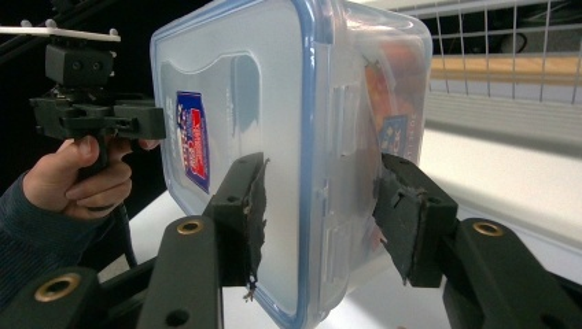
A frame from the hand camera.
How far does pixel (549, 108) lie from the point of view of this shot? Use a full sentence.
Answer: Looking through the camera, pixel (549, 108) is about 30.4 cm away.
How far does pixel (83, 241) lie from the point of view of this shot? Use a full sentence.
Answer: Looking through the camera, pixel (83, 241) is about 31.7 cm away.
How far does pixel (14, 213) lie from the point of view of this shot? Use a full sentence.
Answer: Looking through the camera, pixel (14, 213) is about 27.7 cm away.
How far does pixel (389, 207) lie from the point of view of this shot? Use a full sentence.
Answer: Looking through the camera, pixel (389, 207) is about 9.2 cm away.
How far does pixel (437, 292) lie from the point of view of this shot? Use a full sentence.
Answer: Looking through the camera, pixel (437, 292) is about 23.8 cm away.
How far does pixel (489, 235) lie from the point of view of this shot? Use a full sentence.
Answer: Looking through the camera, pixel (489, 235) is about 6.6 cm away.
